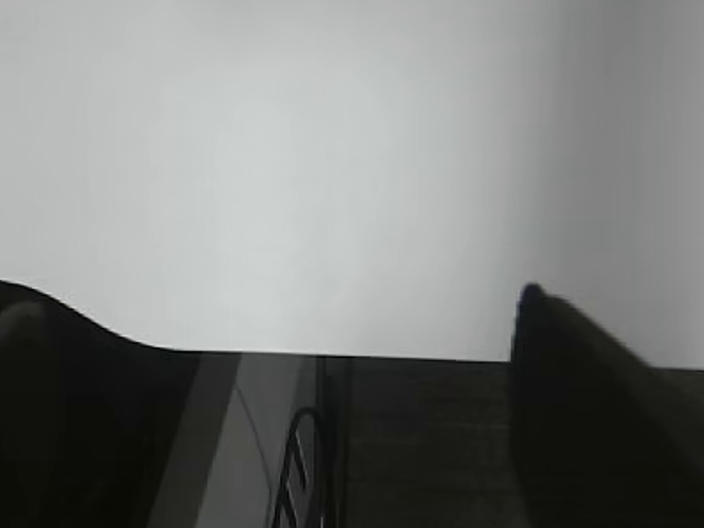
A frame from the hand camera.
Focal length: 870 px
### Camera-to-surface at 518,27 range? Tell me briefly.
25.8 cm from the camera.

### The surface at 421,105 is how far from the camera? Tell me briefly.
Maybe 26.8 cm.

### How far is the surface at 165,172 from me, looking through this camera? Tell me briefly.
27.6 cm, roughly.

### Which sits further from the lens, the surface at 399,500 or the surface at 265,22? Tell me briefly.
I think the surface at 399,500.

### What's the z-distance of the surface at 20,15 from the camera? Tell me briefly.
Close to 25.5 cm.

